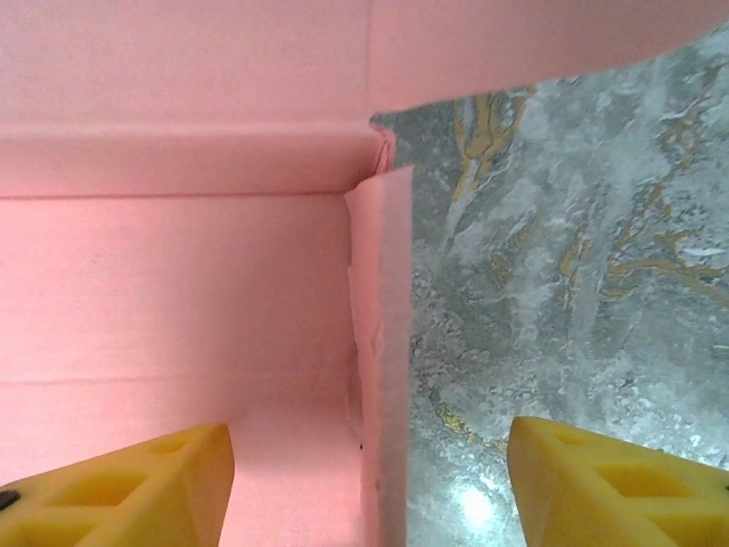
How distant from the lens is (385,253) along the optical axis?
0.063 m

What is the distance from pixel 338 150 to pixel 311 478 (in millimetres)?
81

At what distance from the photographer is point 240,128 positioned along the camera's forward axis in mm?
62

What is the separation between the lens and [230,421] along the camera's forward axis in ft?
0.349

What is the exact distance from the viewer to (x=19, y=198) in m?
0.097

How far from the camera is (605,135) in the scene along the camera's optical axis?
10.6cm

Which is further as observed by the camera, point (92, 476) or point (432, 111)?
point (432, 111)

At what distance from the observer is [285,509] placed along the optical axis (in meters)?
0.111

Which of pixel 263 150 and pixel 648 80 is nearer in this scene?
pixel 263 150

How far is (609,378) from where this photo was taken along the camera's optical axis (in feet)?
0.375

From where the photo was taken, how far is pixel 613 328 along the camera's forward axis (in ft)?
0.369

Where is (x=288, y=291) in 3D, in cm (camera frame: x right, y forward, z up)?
(-1.8, 10.3, -0.4)

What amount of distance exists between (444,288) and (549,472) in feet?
0.152

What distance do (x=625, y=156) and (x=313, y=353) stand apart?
0.292 feet

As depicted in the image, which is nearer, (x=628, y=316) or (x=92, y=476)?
(x=92, y=476)

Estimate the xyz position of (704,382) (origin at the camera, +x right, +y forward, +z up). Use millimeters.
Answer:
(89, 116, -29)

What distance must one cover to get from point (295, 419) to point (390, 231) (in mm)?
64

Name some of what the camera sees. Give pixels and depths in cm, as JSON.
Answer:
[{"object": "low side wall", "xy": [382, 343], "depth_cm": 6.6}]
